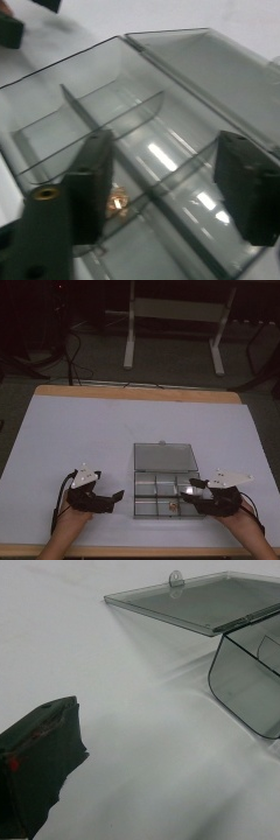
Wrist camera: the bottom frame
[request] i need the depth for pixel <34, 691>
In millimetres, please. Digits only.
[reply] 158
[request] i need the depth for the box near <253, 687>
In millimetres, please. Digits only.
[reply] 137
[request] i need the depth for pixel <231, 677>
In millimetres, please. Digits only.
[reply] 147
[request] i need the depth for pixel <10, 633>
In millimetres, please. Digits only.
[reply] 190
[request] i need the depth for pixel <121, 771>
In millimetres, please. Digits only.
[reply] 129
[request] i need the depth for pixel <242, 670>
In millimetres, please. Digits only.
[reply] 138
